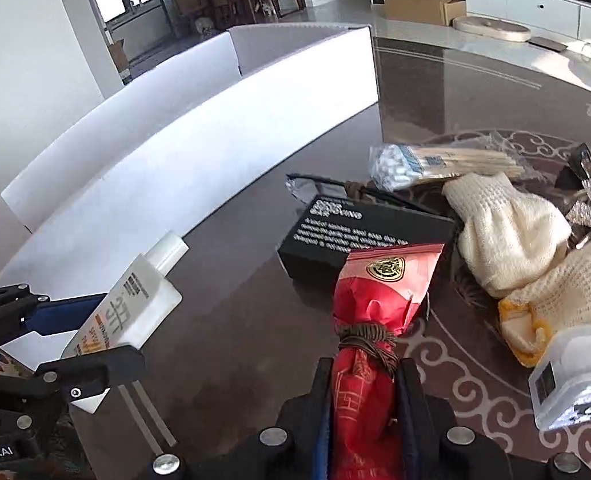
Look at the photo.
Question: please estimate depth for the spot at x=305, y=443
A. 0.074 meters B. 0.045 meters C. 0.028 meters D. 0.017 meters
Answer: A. 0.074 meters

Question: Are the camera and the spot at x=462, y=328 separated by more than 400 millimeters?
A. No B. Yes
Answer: A. No

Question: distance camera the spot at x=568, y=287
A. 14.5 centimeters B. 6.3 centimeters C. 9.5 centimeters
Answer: A. 14.5 centimeters

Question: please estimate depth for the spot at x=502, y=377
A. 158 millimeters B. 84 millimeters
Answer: A. 158 millimeters

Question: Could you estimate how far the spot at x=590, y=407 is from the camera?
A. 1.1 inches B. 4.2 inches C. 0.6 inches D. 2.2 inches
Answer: B. 4.2 inches

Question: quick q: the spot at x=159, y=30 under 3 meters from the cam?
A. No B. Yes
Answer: A. No

